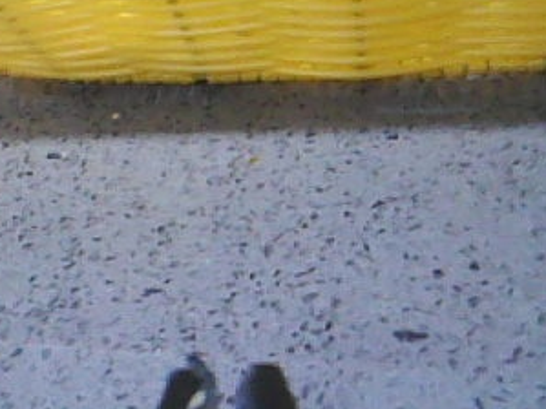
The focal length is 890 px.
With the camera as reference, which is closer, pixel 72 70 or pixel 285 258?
pixel 285 258

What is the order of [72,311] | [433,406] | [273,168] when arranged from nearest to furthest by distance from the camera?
[433,406] → [72,311] → [273,168]

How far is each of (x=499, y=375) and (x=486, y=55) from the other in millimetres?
92

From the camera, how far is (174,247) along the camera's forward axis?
206 mm

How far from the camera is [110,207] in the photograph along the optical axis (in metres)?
0.22

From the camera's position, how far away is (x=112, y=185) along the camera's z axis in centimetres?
22.6

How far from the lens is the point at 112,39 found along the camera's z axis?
0.759 feet

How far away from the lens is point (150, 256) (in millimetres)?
204

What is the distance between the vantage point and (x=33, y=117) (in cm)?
25.6

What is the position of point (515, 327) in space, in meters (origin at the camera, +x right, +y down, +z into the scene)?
(0.047, 0.024, 0.178)

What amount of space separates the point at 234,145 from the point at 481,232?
69 millimetres

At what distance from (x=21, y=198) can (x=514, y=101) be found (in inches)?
5.08

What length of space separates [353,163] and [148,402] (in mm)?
82

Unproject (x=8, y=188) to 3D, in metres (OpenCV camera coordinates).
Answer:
(-0.069, -0.004, 0.231)

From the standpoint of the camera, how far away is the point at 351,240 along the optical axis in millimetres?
201

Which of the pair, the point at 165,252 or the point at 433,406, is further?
the point at 165,252

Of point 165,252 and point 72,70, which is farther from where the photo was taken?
point 72,70

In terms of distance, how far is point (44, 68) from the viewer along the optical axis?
25.0 centimetres

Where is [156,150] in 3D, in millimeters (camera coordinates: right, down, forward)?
(-31, -14, 236)

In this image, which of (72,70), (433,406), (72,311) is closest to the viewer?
(433,406)

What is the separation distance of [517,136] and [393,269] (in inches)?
2.15

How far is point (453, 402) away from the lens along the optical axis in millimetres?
166
